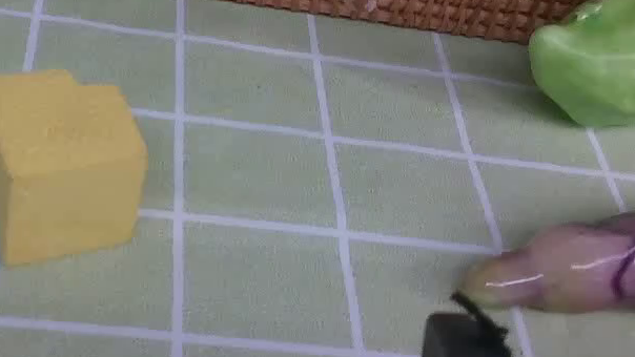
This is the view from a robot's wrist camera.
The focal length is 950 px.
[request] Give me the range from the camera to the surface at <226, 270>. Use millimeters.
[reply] 257 millimetres
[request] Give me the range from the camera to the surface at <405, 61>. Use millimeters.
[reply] 349 millimetres
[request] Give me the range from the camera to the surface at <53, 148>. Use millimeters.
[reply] 215 millimetres
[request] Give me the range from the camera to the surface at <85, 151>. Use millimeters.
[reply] 217 millimetres
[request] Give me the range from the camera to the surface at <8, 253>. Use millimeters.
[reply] 229 millimetres
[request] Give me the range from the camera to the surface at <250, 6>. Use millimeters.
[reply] 338 millimetres
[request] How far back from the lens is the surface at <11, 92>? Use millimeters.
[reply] 221 millimetres
